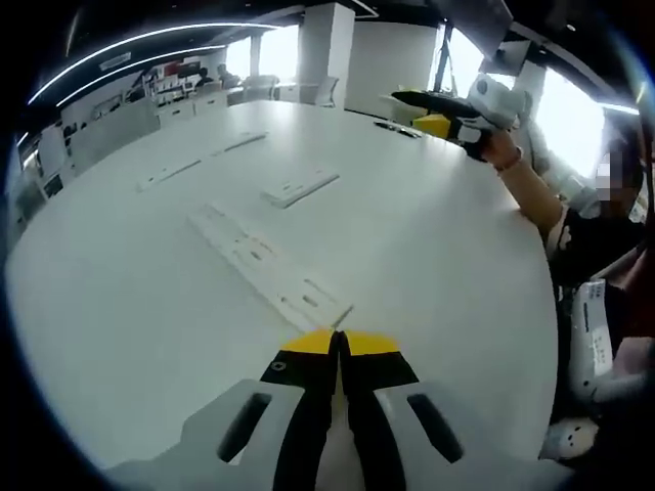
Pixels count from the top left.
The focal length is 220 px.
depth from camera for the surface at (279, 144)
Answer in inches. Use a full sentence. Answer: In this image, the depth of the surface at (279, 144) is roughly 14.8 inches.
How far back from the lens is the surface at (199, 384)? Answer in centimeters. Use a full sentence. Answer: The surface at (199, 384) lies at roughly 9.1 centimeters from the camera.
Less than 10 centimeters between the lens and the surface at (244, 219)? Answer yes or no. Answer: No
